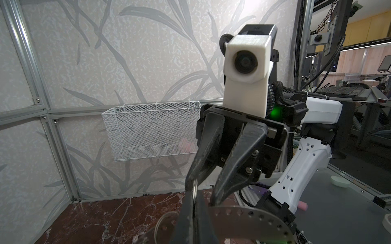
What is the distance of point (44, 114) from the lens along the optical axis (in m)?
0.514

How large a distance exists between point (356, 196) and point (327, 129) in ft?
1.453

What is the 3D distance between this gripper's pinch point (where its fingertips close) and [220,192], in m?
0.021

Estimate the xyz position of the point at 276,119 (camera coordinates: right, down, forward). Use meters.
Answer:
(0.140, -0.002, 0.235)

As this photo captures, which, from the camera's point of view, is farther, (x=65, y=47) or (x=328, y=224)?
(x=65, y=47)

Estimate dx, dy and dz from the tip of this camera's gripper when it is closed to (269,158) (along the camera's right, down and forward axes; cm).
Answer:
(8.1, -1.3, 5.5)

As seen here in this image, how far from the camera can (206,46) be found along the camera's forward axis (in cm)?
54.8

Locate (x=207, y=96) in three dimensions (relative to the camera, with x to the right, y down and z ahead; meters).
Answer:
(0.055, -0.101, 0.599)

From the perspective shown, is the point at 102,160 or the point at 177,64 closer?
the point at 177,64

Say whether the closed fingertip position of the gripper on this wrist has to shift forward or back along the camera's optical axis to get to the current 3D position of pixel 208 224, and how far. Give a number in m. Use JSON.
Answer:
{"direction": "back", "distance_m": 0.029}

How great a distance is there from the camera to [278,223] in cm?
9.5

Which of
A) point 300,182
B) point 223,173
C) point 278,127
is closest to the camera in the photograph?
point 223,173

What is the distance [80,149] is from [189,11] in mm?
705

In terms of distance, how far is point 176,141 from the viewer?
606 mm

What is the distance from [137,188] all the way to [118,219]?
0.589 feet

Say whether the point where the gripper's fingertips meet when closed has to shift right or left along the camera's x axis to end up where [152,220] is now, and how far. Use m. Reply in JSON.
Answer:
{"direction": "left", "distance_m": 0.155}

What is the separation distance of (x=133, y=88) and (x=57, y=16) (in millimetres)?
325

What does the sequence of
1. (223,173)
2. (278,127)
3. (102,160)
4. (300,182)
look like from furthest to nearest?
(102,160) → (300,182) → (278,127) → (223,173)

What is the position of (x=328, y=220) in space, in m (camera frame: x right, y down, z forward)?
(0.455, 0.315, 0.464)

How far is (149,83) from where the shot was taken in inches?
22.17

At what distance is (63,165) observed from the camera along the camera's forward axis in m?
0.578

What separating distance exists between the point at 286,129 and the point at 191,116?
0.457m

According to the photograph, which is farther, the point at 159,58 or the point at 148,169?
the point at 148,169

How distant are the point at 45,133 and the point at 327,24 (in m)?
1.200

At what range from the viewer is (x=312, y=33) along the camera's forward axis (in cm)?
56.3

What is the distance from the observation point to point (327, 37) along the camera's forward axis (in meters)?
0.516

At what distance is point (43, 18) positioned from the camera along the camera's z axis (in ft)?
1.556
